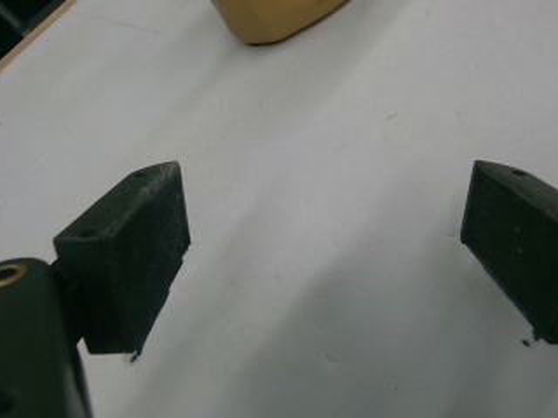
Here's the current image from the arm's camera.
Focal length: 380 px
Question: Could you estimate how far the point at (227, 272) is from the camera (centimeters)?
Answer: Around 13.9 cm.

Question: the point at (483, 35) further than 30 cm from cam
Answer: Nope.

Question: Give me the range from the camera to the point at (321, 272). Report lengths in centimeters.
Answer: Around 12.4 cm.

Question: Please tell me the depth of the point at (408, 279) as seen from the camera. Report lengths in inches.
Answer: Around 4.4 in.

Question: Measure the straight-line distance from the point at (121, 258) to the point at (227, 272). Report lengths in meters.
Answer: Around 0.069 m.

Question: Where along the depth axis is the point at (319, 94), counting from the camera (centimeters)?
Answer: Around 16.5 cm.

